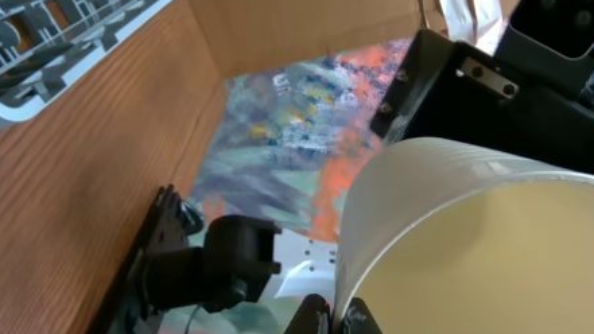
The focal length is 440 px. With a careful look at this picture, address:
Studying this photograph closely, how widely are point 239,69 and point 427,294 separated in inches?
33.16

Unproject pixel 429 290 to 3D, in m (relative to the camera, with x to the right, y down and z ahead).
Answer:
(0.044, 0.041, 0.142)

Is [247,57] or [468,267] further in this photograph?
[247,57]

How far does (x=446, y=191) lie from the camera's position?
8.1 cm

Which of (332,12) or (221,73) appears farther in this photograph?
(221,73)

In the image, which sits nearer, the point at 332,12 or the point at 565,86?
the point at 565,86

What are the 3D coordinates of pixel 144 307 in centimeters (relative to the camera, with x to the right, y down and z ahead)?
(-15.7, 14.6, 46.9)

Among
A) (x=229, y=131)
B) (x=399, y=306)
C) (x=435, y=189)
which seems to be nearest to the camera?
(x=435, y=189)

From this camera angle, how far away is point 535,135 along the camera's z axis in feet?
0.690

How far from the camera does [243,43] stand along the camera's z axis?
899 mm

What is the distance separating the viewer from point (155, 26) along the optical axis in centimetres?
70.6

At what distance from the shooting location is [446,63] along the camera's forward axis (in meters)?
0.227

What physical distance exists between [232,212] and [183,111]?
0.469 meters

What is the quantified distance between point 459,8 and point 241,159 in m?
0.585

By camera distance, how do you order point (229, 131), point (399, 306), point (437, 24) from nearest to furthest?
point (399, 306), point (437, 24), point (229, 131)

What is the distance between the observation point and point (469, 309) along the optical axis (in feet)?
0.444

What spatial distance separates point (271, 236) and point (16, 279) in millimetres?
224

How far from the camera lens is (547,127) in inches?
8.17

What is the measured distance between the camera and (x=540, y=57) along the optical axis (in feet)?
0.695

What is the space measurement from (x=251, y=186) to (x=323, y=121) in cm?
25.8

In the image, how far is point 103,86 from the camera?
54.2 cm

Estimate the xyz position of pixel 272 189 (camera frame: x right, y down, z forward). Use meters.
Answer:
(-0.058, 0.055, 1.106)

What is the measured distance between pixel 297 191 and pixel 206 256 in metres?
0.664
